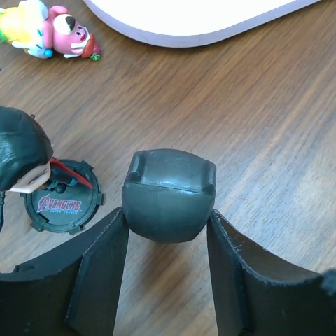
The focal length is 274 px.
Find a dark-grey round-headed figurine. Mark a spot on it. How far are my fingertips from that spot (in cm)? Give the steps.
Where the fingertips would meet: pixel (168, 215), depth ~ 14.8 cm
Dark-grey round-headed figurine: pixel (169, 183), depth ~ 11.3 cm
Ahead = object depth - fingertip depth = 11.3 - 14.8 = -3.5 cm
Right of the fingertips ~ 0.3 cm
Down from the fingertips ~ -1.9 cm
Total distance = sqrt(ahead**2 + right**2 + down**2) = sqrt((-3.5)**2 + 0.3**2 + (-1.9)**2) = 4.0 cm
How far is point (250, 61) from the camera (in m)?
0.232
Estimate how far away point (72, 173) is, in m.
0.174
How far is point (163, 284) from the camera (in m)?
0.195
